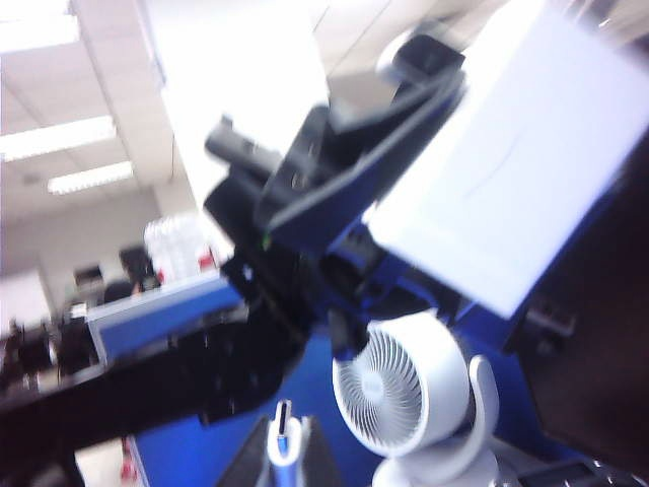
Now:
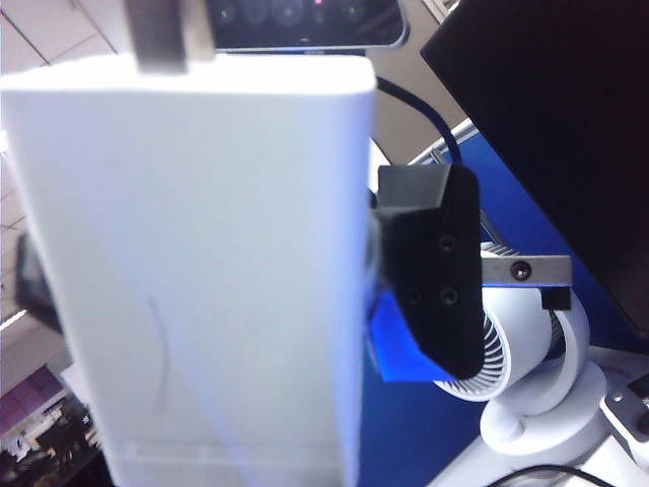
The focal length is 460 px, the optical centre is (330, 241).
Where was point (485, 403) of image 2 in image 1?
[384, 460]
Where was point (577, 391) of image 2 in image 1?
[470, 473]
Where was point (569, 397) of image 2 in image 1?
[463, 476]
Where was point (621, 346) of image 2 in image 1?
[518, 443]
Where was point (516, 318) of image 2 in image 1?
[442, 387]
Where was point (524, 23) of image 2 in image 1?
hidden
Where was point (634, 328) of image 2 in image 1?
[541, 425]
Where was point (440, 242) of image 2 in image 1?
moved
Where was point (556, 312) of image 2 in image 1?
[475, 394]
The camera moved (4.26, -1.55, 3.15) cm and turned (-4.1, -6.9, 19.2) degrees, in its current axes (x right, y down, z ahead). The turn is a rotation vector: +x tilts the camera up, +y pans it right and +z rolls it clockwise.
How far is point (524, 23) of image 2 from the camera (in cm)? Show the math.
Match in image 1: hidden, so can't triangulate
Depth: about 33.4 cm
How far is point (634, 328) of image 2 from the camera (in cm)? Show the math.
Match in image 1: (541, 425)
Lens distortion: small
Corrected for the turn = (541, 425) rotated by (4.1, 6.9, -19.2) degrees = (654, 308)
Parallax in x = 654 - 634 = 20 px
Pixels from centre = 654 - 330 = 324 px
Depth = (focal length * move right - pixels from centre * move ahead) / parallax = (460 * 4.26 - 324 * 3.15) / 20 = (1959.6 - 1020.6) / 20 = 939 / 20 = 47.0 cm
